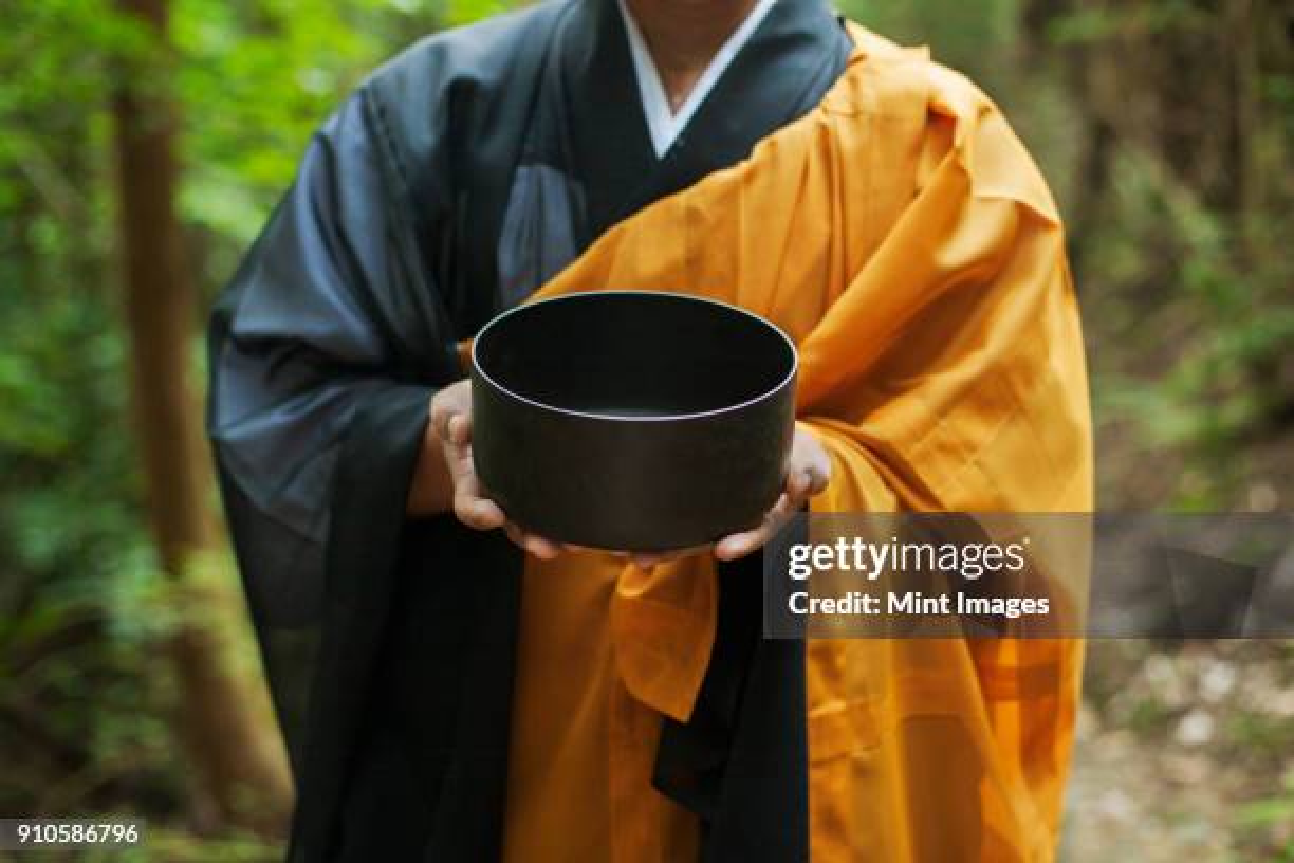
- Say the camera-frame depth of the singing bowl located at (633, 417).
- 1.30 metres from the camera.
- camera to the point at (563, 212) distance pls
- Looks like 1.60 metres.
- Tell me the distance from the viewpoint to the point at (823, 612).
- That's 1.48 metres.
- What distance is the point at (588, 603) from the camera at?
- Looks like 1.57 metres.
